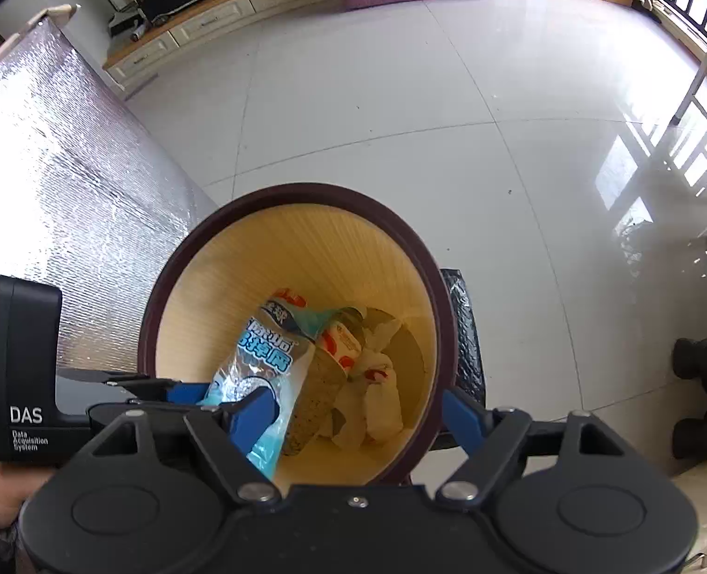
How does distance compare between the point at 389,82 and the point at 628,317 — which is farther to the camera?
the point at 389,82

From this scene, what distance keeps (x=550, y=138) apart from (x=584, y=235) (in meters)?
0.319

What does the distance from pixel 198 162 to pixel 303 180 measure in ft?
1.463

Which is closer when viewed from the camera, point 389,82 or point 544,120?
point 544,120

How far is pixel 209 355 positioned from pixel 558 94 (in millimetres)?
1200

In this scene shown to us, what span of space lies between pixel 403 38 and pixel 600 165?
0.858m

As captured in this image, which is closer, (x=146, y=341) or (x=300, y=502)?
(x=300, y=502)

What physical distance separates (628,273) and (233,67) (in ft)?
5.387

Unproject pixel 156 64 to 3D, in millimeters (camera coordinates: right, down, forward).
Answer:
(-1165, -1336, 1494)

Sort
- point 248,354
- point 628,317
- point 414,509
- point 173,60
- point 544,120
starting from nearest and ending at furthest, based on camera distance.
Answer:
point 414,509 < point 248,354 < point 628,317 < point 544,120 < point 173,60

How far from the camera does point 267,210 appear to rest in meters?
0.276

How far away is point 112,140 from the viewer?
0.346 metres

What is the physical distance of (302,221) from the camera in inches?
11.37

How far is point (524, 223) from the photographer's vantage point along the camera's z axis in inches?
29.56

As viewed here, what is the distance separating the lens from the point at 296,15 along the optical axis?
4.362ft

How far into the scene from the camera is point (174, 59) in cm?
149.7

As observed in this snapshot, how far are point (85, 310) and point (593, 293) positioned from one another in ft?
2.991

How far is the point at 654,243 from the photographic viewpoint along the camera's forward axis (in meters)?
0.653

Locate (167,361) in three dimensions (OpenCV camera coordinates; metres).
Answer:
(-0.162, 0.062, 0.267)

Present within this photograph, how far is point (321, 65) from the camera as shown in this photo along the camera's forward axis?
1.107 m

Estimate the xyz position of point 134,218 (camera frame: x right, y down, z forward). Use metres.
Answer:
(-0.279, -0.091, 0.376)

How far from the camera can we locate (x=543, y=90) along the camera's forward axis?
0.877 meters

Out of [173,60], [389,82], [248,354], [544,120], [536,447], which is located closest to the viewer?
[536,447]
